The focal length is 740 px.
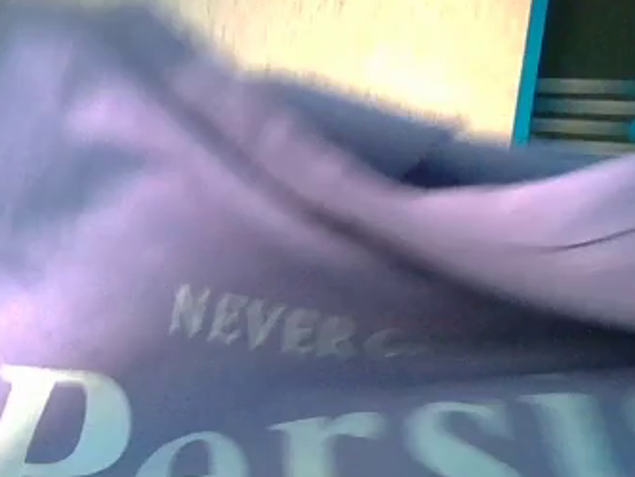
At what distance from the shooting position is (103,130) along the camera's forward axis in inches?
9.66

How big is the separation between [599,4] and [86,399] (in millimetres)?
615

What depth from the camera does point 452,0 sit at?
524 millimetres

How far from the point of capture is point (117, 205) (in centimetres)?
24.5

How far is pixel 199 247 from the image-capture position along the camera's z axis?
0.245 metres

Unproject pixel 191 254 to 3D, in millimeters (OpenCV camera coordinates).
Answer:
(-42, 5, 245)

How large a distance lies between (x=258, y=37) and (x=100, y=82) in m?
0.124

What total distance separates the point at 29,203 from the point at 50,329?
0.041 meters

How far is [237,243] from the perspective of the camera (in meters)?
0.244

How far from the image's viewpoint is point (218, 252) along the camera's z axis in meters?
0.244

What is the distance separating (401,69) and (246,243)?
0.265 m

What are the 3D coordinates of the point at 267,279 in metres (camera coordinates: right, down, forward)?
(-0.016, 0.013, 0.241)

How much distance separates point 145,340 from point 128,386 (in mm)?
16

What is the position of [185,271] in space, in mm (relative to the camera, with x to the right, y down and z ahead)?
(-44, 11, 244)

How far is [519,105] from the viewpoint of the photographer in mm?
683

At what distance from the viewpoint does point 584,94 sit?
2.249ft

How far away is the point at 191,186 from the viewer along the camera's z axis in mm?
247

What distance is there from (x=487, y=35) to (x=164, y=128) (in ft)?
1.297
